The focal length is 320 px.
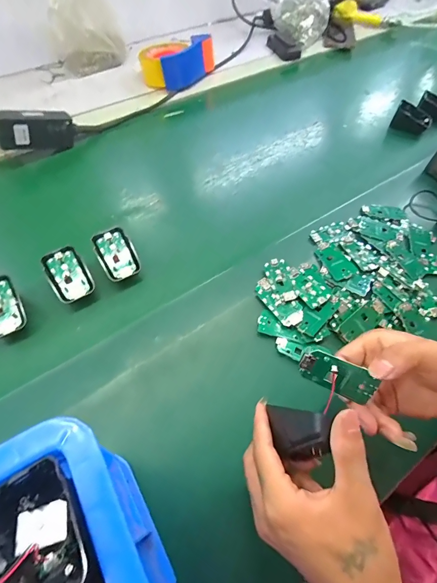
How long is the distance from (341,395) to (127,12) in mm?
1507

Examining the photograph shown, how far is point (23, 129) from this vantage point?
1.675 feet

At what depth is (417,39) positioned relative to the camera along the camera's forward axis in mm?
903

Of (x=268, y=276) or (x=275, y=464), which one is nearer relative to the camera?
(x=275, y=464)

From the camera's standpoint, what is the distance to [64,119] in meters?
0.539

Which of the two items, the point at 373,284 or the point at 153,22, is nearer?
the point at 373,284

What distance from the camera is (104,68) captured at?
2.415 ft

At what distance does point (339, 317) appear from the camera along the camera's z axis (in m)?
0.394

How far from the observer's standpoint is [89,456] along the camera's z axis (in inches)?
7.57

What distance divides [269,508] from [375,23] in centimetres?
121.7

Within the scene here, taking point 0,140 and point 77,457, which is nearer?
point 77,457

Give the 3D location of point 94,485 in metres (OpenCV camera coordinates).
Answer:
(-0.071, 0.110, 0.185)

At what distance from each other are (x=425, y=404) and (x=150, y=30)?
1.483 m

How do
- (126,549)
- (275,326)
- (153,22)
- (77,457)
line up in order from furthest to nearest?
1. (153,22)
2. (275,326)
3. (77,457)
4. (126,549)

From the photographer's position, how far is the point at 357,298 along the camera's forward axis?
416mm

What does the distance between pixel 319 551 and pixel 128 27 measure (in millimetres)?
1604

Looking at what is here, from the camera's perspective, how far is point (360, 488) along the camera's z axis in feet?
0.684

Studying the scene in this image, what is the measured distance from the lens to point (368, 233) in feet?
1.562

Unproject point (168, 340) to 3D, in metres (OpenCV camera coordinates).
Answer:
(-0.058, 0.056, 0.375)

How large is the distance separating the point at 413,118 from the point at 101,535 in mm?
765

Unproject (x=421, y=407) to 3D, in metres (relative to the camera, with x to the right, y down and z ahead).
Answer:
(0.185, 0.105, 0.295)

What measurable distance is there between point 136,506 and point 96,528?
12.1 cm

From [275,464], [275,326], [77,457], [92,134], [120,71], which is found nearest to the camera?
[77,457]
